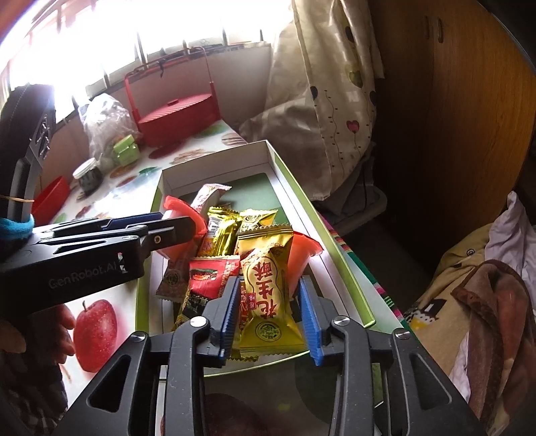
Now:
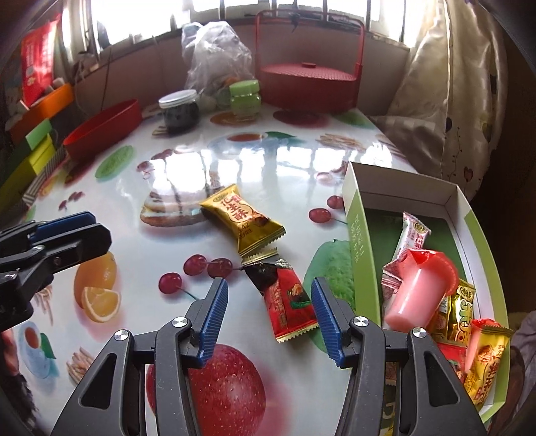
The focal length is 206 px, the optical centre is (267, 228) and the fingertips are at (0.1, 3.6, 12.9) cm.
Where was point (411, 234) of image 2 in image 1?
[198, 196]
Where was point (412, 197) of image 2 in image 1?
[232, 169]
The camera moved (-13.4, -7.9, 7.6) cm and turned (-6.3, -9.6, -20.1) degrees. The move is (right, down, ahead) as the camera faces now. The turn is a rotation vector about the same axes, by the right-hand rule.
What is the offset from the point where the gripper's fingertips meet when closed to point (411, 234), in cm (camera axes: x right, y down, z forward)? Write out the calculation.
In image 1: (198, 196)
Lens distortion: too large to triangulate
Depth ≈ 13.9 cm
Right of the camera ≈ 11.9 cm
Down from the camera ≈ 0.5 cm
Offset = (right, down, depth) - fingertips = (11.9, 0.5, 13.9) - (0.1, 3.6, 12.9) = (11.8, -3.1, 1.0) cm
Is that point where the fingertips would close? no
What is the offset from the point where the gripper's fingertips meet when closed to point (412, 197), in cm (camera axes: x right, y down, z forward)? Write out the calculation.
In image 1: (232, 169)
Lens distortion: too large to triangulate
Depth ≈ 18.5 cm
Right of the camera ≈ 16.1 cm
Down from the camera ≈ -3.4 cm
Offset = (right, down, depth) - fingertips = (16.1, -3.4, 18.5) - (0.1, 3.6, 12.9) = (16.0, -7.0, 5.6) cm
Is that point where the fingertips would close? no
